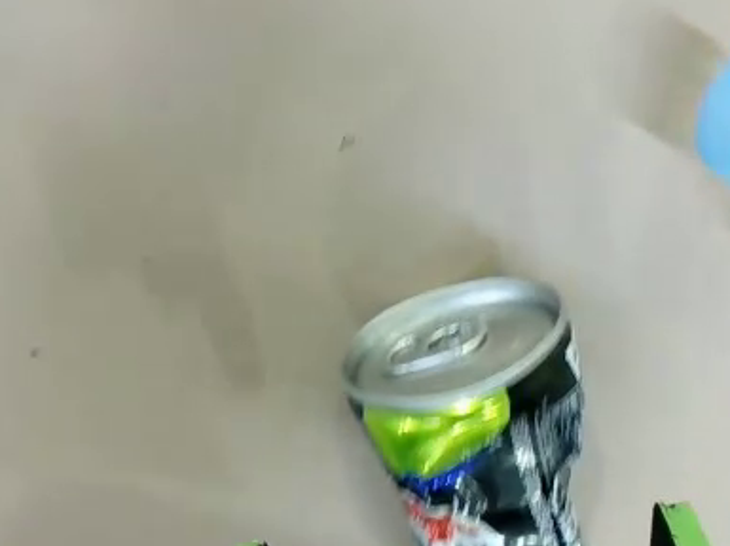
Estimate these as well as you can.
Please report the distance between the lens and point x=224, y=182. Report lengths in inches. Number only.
6.4
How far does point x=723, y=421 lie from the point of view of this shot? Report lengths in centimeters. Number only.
20.3
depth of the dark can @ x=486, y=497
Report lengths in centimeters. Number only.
14.6
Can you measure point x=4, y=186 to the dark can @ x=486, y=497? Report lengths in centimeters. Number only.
13.9
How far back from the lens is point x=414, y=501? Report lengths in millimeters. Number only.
149
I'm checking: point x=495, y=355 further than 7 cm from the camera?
Yep
